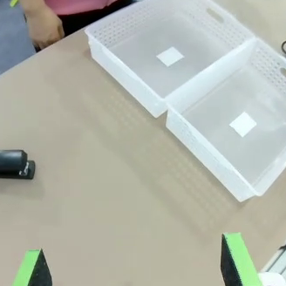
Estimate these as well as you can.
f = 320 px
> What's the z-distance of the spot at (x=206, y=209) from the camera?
About 516 mm
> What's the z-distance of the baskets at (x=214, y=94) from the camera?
About 628 mm
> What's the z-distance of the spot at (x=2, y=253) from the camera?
About 437 mm
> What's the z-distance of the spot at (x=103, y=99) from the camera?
About 589 mm
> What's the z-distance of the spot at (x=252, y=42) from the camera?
About 617 mm
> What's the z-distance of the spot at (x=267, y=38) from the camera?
About 742 mm
